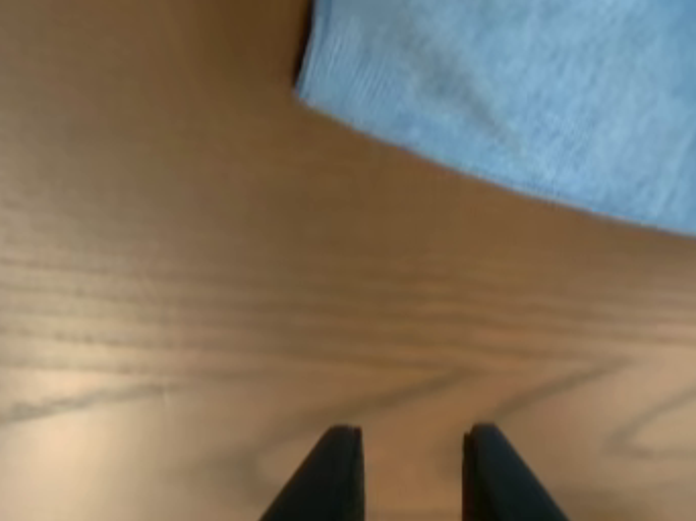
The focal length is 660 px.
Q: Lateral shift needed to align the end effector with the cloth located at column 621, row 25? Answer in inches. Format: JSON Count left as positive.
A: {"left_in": -3.2}
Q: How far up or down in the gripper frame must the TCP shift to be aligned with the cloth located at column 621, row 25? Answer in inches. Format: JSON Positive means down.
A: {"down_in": -1.2}
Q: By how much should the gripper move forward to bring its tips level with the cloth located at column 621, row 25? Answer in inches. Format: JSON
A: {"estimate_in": 7.1}
